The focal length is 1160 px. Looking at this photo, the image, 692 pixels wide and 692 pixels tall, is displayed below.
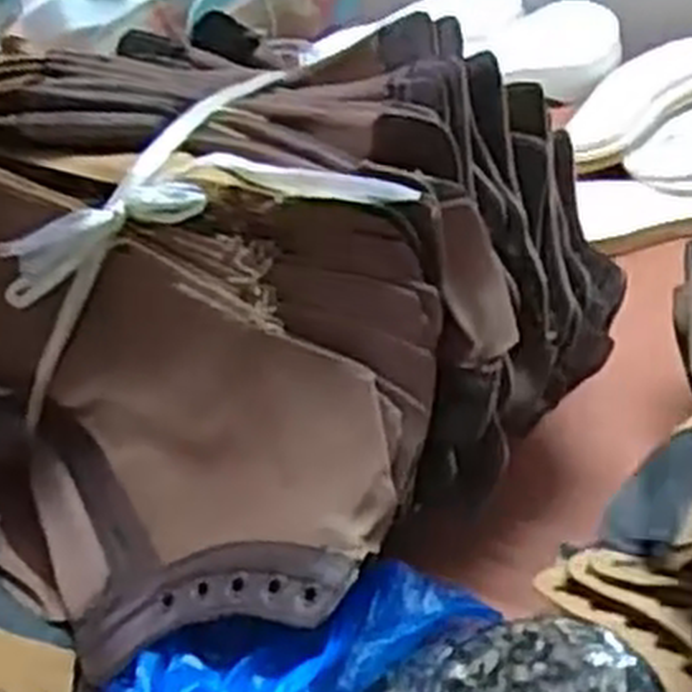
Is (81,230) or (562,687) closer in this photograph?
(562,687)

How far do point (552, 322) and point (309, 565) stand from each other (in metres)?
0.150

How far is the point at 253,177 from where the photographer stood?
461 mm

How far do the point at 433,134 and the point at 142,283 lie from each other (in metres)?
0.132

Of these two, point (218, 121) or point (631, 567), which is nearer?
point (631, 567)

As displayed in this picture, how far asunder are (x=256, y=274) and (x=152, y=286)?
0.048m

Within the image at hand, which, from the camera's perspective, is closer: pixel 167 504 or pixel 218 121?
pixel 167 504

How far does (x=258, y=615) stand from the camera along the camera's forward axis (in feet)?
1.386

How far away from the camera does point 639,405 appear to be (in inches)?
24.11

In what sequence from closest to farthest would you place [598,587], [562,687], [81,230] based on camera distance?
1. [562,687]
2. [598,587]
3. [81,230]

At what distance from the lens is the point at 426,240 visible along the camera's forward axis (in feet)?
1.423

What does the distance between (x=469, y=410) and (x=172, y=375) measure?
12.3 cm

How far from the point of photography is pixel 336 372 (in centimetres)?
43.6

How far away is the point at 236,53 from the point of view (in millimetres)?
626

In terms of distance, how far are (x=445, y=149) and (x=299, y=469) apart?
0.139m

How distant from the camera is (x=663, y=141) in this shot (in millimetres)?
847

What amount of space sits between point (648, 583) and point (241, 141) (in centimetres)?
24.3

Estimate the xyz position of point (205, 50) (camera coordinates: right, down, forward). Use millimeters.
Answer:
(-73, -152, 628)

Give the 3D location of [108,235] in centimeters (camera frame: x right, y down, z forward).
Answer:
(-9.9, -4.5, 49.6)

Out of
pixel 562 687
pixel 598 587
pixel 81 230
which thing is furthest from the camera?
pixel 81 230

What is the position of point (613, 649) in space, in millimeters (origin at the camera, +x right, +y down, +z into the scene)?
(97, 110, 410)

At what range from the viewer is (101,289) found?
503mm

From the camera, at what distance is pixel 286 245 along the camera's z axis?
45.8 centimetres
